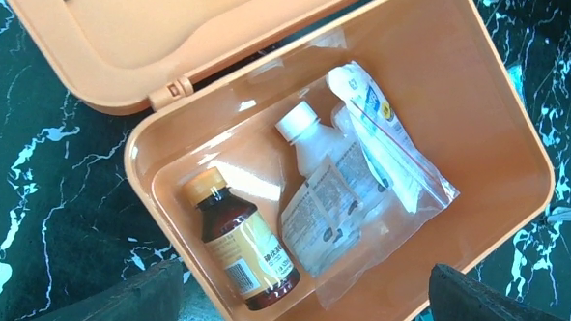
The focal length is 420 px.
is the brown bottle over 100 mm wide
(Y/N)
N
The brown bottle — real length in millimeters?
~99 mm
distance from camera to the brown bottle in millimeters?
~273 mm
